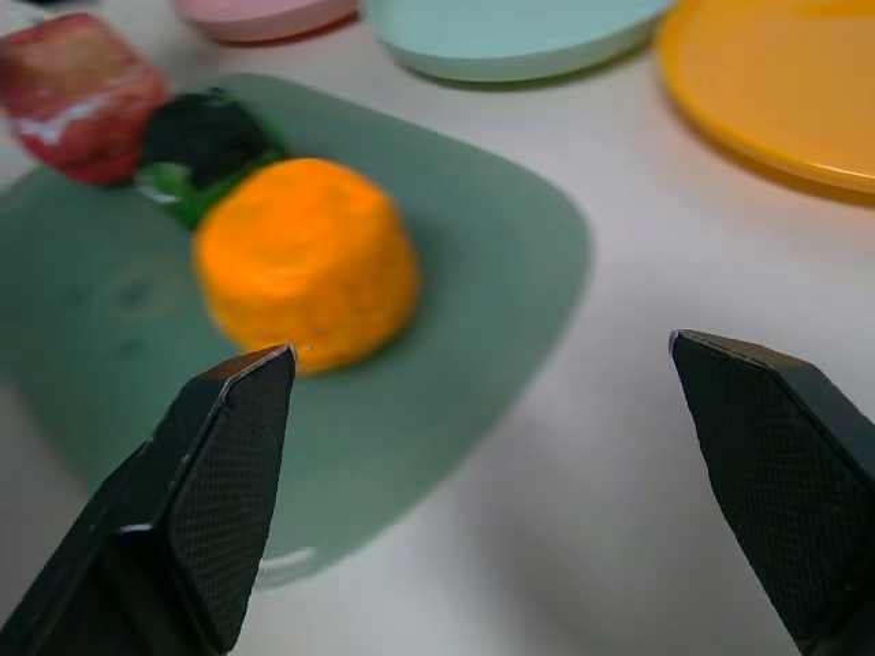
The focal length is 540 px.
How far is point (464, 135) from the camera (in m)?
0.27
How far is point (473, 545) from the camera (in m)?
0.15
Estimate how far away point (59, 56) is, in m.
0.27
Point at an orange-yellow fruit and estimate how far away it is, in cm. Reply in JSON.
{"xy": [305, 258], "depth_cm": 15.6}
